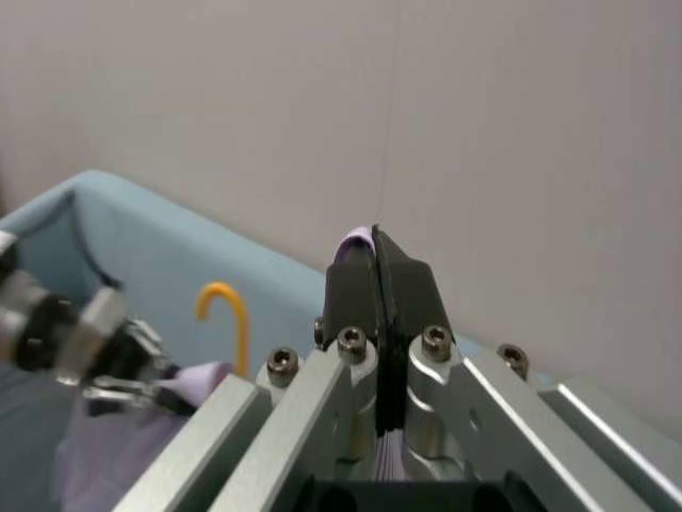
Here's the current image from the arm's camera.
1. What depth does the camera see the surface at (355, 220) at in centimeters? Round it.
69 centimeters
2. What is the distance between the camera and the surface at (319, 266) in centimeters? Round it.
76 centimeters
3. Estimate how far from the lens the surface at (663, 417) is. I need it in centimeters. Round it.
48 centimeters
